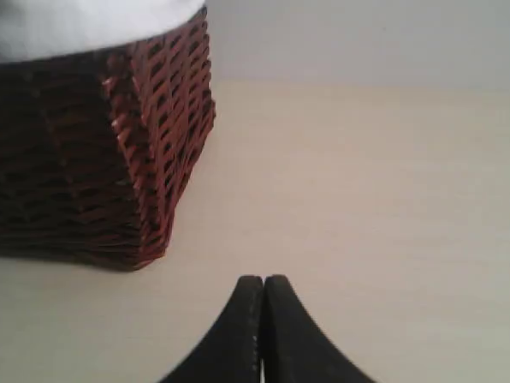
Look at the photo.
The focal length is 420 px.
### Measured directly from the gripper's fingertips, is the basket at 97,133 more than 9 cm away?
yes

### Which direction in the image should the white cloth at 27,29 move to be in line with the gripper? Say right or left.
right

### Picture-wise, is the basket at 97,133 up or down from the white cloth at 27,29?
down

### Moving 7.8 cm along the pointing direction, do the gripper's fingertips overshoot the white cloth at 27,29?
no

